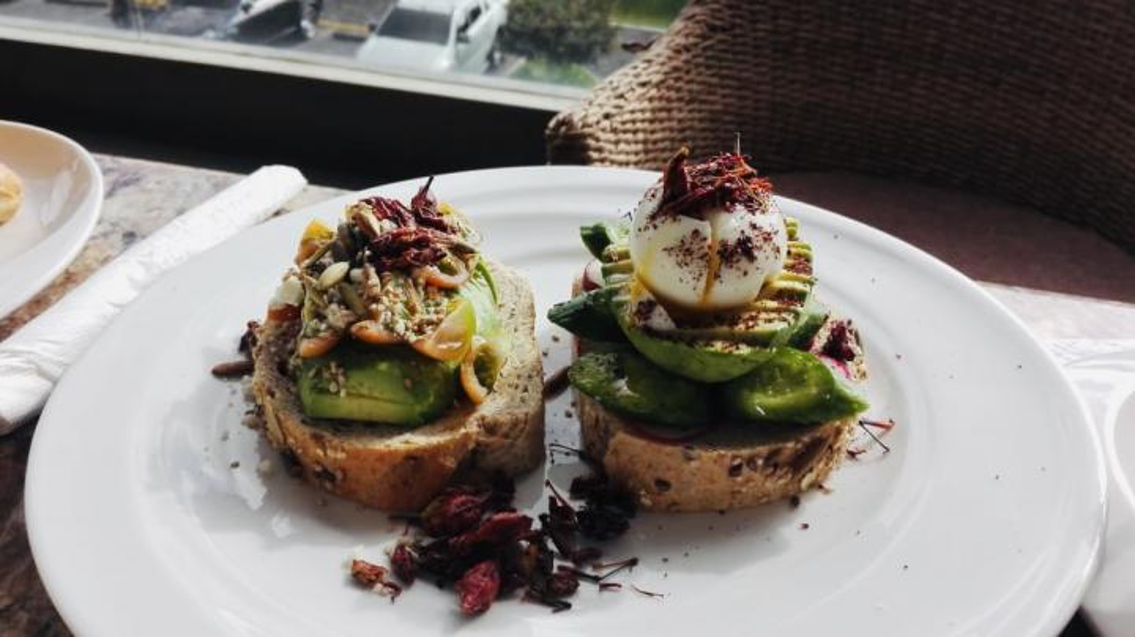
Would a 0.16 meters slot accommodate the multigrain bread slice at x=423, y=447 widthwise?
yes
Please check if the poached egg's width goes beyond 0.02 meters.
yes
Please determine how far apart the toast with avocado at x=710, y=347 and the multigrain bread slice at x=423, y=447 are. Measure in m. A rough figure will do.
0.09 meters
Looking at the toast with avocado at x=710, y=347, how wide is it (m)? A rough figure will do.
0.09 meters
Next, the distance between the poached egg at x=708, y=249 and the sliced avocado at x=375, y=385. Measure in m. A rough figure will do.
0.11 meters
